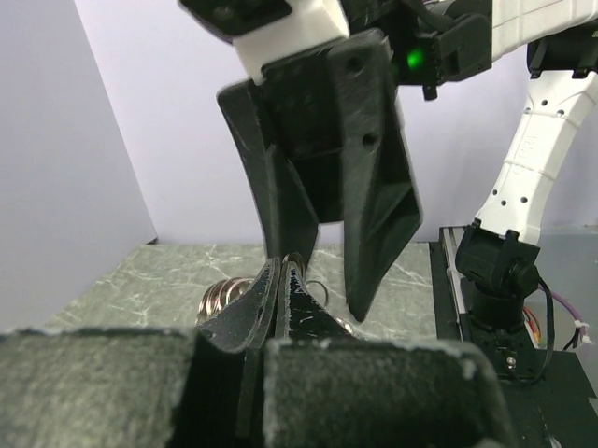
Give me the range from the camera to the spot at pixel 288,243. [millimeters] Just the number.
Answer: 186
Give me the range from the camera to the spot at pixel 525,274. [millimeters] Just the number.
Answer: 422
Give me the range from the camera to the spot at pixel 135,161. [millimeters] Just the number.
Answer: 889
Give me the range from the camera to the spot at pixel 539,59. [millimeters] Just the number.
Answer: 401
